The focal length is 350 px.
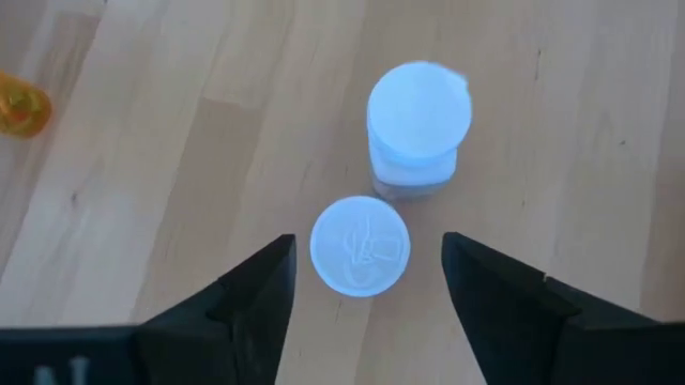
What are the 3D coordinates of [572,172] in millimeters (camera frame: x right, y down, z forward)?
(132, -11, 197)

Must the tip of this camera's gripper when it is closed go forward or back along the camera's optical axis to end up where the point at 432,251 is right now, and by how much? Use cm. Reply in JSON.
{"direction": "forward", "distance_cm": 8.7}

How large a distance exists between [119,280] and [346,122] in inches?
6.68

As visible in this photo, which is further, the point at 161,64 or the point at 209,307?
the point at 161,64

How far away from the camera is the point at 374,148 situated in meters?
0.139

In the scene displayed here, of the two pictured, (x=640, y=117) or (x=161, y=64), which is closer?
(x=640, y=117)

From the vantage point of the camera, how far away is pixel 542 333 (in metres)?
0.063

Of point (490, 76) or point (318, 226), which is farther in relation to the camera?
point (490, 76)

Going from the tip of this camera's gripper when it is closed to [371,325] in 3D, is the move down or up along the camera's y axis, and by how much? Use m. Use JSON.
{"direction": "down", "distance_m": 0.055}

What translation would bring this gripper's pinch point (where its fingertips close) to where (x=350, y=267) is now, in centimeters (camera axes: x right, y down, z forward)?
(-0.7, 0.9, 1.9)

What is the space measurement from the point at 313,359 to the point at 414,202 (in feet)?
0.345

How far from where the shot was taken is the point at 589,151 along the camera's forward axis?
198 millimetres

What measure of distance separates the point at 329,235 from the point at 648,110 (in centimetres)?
20.5

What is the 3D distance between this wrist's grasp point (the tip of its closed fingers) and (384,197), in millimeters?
97

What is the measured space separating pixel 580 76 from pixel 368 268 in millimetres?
184

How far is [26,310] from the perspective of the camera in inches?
8.38

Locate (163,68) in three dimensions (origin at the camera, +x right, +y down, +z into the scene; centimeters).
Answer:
(-12.1, -8.4, 23.5)

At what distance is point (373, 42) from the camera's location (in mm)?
224

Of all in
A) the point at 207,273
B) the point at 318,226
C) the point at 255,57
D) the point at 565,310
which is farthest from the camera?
the point at 255,57

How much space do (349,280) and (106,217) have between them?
0.586 ft

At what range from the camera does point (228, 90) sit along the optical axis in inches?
8.94

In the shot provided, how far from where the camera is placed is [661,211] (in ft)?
0.617

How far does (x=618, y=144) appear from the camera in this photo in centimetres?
19.7

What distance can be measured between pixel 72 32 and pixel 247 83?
0.463 feet

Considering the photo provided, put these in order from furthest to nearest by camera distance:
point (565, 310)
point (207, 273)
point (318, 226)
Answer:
point (207, 273)
point (318, 226)
point (565, 310)

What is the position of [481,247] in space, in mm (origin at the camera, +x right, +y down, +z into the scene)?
(37, 15, 92)

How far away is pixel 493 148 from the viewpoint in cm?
20.4
